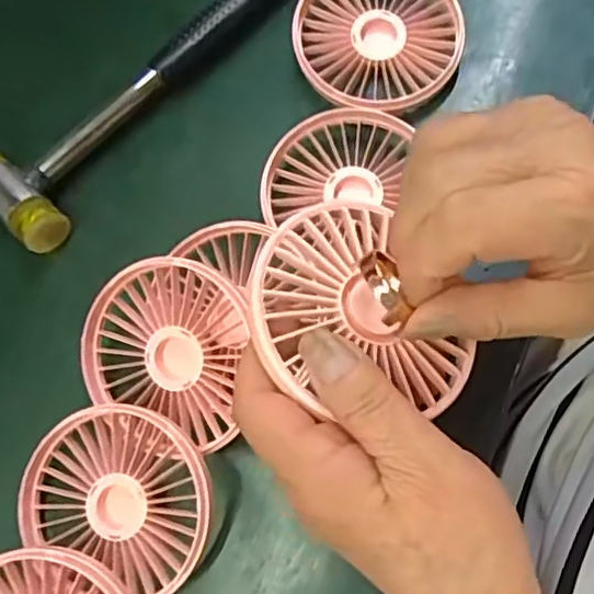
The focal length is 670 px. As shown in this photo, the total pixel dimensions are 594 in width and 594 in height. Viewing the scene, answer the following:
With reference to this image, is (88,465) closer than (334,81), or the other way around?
(88,465)

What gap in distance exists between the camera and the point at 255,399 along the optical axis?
0.220 meters

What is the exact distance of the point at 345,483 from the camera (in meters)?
0.195

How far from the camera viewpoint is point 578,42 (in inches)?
14.06

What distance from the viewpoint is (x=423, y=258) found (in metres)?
0.202

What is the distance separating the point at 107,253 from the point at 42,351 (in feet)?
0.192

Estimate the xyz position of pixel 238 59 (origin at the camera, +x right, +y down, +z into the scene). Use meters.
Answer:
(-0.030, -0.125, 0.370)

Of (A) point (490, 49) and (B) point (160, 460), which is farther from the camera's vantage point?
(A) point (490, 49)

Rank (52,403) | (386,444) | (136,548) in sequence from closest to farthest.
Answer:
(386,444)
(136,548)
(52,403)

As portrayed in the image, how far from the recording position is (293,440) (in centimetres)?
20.8

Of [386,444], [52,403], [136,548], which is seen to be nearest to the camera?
[386,444]

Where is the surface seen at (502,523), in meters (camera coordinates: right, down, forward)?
(0.062, 0.068, 0.190)

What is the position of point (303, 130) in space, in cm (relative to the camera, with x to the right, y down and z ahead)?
(0.4, -8.3, 34.6)

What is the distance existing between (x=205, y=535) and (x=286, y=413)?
101 mm

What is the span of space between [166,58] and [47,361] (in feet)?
0.550

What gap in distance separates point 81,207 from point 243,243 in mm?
92

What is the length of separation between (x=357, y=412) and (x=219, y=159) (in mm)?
193

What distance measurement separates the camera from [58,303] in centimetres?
35.4

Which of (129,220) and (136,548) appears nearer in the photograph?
(136,548)

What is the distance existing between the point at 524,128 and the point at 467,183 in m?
0.030

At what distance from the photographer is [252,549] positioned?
0.299 m

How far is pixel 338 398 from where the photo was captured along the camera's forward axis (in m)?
0.209

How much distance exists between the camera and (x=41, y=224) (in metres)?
0.344
